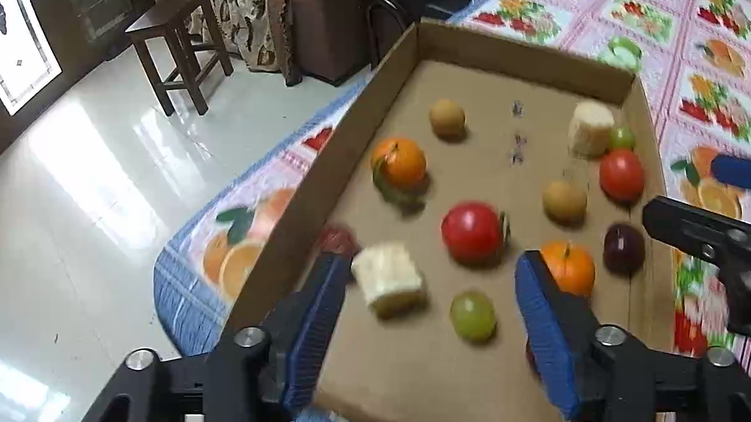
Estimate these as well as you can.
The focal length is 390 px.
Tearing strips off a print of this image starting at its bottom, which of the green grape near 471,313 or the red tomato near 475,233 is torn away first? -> The green grape.
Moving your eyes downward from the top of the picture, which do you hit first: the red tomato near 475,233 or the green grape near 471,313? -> The red tomato.
